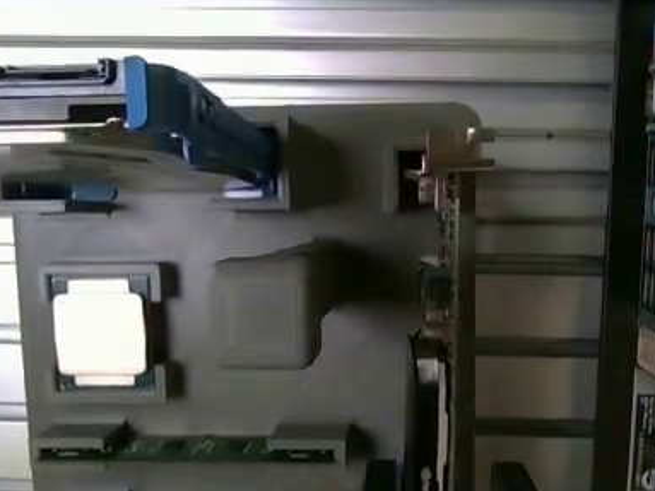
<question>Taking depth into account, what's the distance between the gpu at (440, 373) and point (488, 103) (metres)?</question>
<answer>0.138 m</answer>
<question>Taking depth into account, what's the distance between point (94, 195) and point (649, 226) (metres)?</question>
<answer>0.247 m</answer>
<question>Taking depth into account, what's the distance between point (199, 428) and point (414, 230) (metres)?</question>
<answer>0.141 m</answer>
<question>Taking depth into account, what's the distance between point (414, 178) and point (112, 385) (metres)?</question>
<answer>0.170 m</answer>
